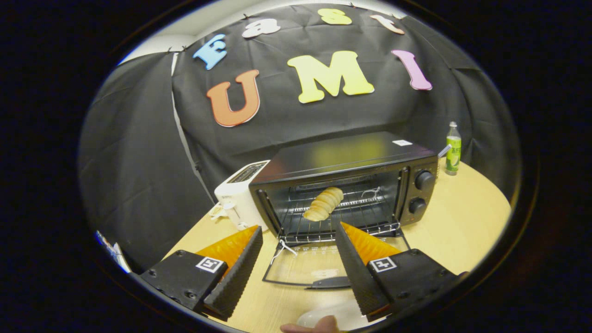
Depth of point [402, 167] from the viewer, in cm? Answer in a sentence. Measured from the camera, point [402, 167] is 17.7 centimeters away.
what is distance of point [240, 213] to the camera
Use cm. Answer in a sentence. Looking through the camera, point [240, 213] is about 31.2 centimeters away.
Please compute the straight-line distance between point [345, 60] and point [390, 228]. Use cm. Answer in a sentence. Point [345, 60] and point [390, 228] are 73.5 centimeters apart.
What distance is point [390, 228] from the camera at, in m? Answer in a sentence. Point [390, 228] appears at a camera distance of 0.222 meters.
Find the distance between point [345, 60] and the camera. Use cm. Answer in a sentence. From the viewpoint of this photo, point [345, 60] is 47.1 centimeters away.
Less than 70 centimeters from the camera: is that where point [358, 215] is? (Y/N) Y
